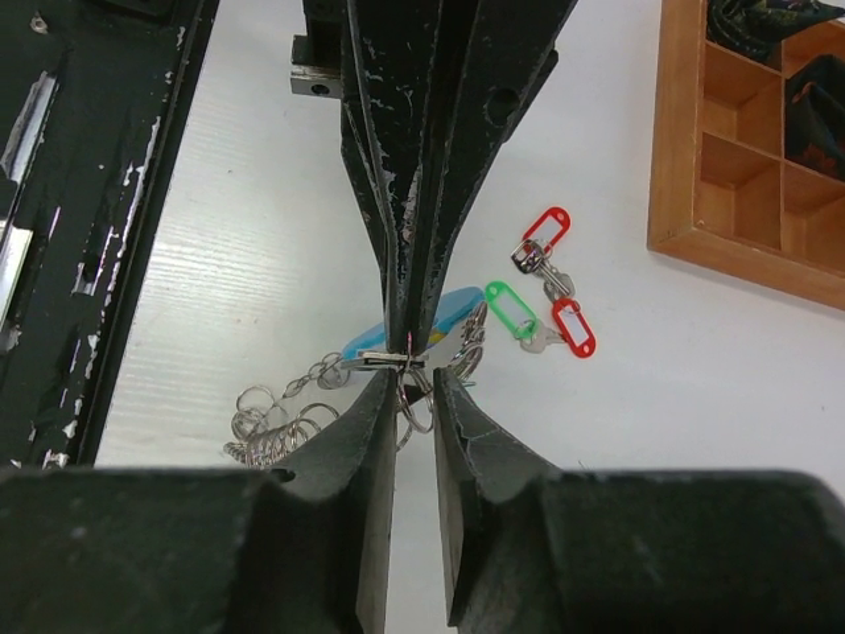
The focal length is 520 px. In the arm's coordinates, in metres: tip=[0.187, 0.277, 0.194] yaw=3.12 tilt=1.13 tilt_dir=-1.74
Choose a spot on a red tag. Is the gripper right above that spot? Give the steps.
Red tag: pixel (568, 313)
Going straight down, the gripper lands at: (327, 405)
Error right in the image: about 0.174 m
Error up in the image: about 0.069 m
Image right, in the arm's axes = (cos(yaw), sin(yaw)) = (cos(3.12), sin(3.12)) = (-1.000, 0.022)
Image up, in the arm's axes = (-sin(yaw), cos(yaw)) = (-0.022, -1.000)
Move = error right * image right + error up * image up = 0.174 * (-1.000, 0.022) + 0.069 * (-0.022, -1.000) = (-0.176, -0.065) m
New position = tip + move = (0.187, 0.277) + (-0.176, -0.065) = (0.011, 0.212) m
Distance to move = sqrt((-0.176)^2 + (-0.065)^2) = 0.188 m
Lined up (within 0.02 m)? 0.188 >= 0.02, so no
